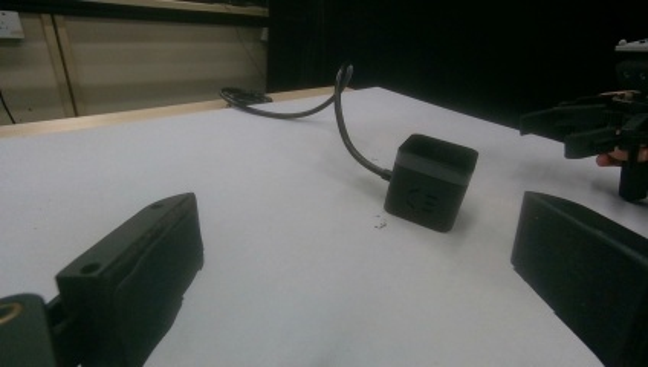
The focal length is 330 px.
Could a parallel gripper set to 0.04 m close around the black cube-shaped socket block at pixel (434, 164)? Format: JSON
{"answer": false}
